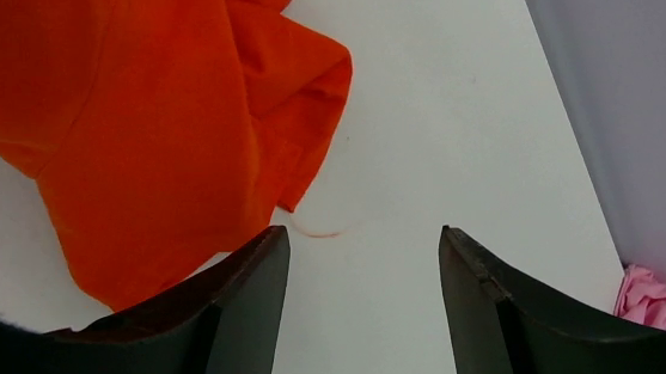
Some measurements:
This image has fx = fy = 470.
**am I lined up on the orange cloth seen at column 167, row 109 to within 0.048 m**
nope

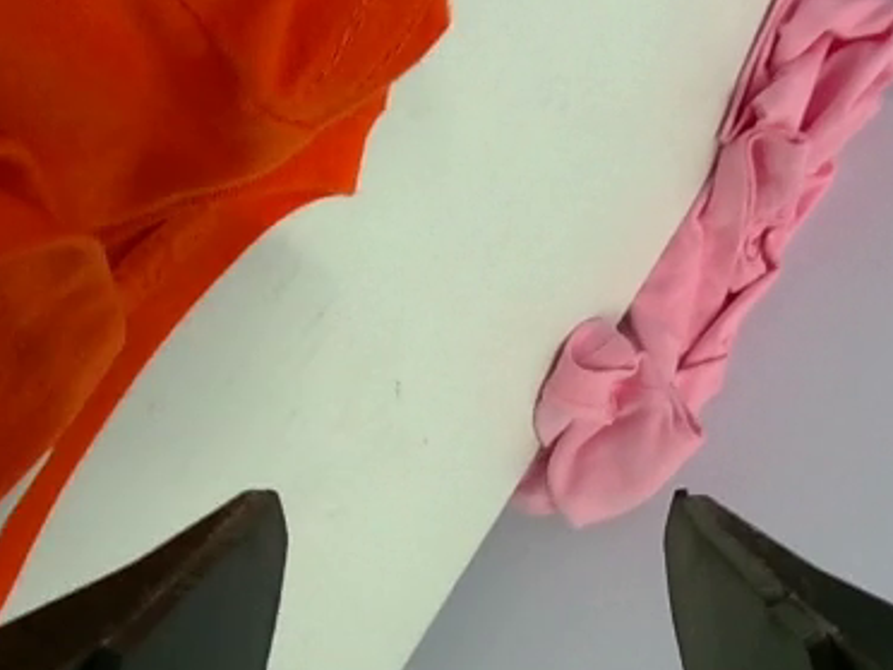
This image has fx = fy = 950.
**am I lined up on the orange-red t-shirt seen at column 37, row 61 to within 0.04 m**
nope

